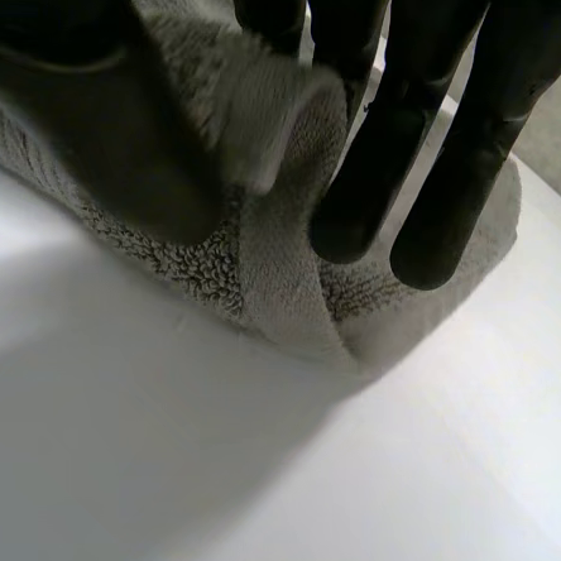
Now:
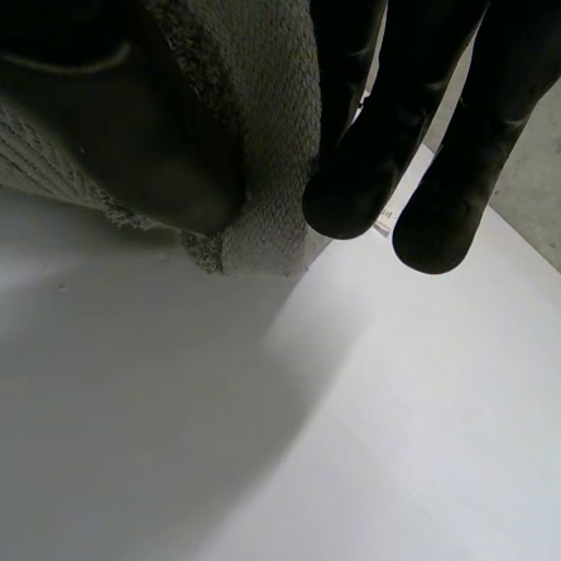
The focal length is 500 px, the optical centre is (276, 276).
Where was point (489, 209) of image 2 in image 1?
out of view
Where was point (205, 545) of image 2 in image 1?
out of view
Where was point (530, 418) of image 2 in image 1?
out of view
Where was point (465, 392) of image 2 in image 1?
out of view
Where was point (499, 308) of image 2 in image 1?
out of view
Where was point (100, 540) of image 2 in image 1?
out of view
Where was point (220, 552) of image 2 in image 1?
out of view
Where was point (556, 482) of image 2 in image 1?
out of view
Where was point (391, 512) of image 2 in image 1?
out of view
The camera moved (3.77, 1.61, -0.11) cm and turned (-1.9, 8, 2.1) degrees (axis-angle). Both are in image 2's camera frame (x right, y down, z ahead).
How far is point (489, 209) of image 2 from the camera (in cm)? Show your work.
Same point in image 1: out of view, so can't triangulate
Depth ≈ 63.4 cm
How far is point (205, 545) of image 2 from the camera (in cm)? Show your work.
Same point in image 1: out of view, so can't triangulate
Depth ≈ 12.4 cm
